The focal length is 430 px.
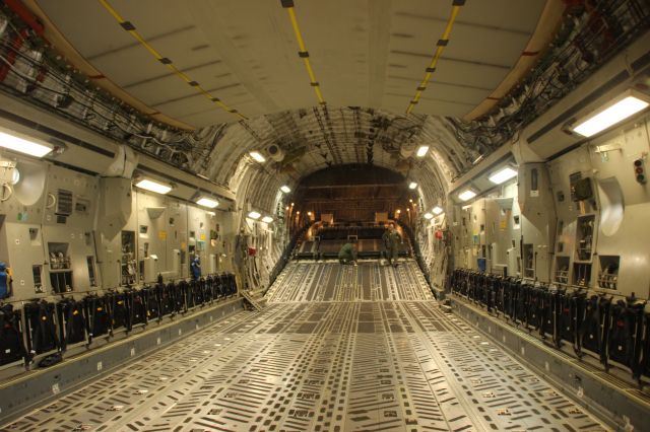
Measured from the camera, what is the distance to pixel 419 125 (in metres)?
12.5

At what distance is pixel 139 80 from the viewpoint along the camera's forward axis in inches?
250

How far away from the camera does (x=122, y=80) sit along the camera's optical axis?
634cm

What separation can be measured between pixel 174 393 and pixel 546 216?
6.32 meters

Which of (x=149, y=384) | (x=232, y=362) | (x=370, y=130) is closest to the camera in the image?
(x=149, y=384)

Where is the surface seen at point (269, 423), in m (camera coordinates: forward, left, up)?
(4.69, 0.60, -2.26)

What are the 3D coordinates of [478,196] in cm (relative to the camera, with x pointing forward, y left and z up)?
(1169, -418, 54)

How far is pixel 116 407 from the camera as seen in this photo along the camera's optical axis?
5.33 meters

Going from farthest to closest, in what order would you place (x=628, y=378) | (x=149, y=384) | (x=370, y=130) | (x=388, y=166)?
(x=388, y=166), (x=370, y=130), (x=149, y=384), (x=628, y=378)

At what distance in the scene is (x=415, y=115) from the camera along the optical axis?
12.1 meters

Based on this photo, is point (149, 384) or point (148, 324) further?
point (148, 324)

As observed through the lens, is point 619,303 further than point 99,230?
No

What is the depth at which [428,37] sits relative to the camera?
17.1ft

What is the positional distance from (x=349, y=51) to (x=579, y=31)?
2819 millimetres

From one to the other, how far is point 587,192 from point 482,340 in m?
4.05

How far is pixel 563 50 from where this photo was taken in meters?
5.68

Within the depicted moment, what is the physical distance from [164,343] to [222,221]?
5.90 m

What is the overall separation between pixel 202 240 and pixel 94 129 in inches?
231

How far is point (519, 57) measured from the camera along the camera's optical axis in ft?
19.1

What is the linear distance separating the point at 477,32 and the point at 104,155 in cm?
601

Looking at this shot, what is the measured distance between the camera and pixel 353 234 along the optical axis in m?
28.8

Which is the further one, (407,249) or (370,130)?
(407,249)

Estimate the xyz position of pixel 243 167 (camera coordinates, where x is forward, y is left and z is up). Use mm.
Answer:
(14828, 2816, 1661)
